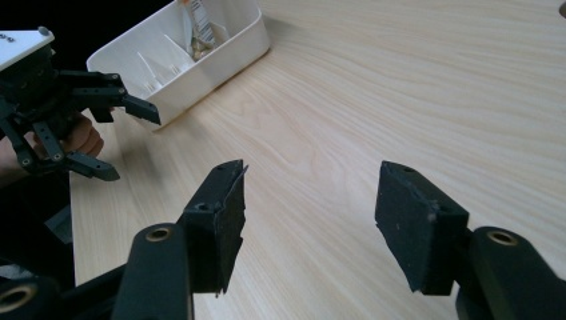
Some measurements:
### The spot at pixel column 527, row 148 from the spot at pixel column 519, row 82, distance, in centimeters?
roughly 6.9 cm

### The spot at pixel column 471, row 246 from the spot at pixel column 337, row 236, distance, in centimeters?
roughly 14.9 cm

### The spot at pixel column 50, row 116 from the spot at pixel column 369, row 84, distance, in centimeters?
roughly 31.6 cm

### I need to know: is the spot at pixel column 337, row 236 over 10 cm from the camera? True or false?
true

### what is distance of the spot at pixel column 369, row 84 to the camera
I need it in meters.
roughly 0.298 m

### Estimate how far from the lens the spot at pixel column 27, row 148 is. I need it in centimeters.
roughly 25.2 cm

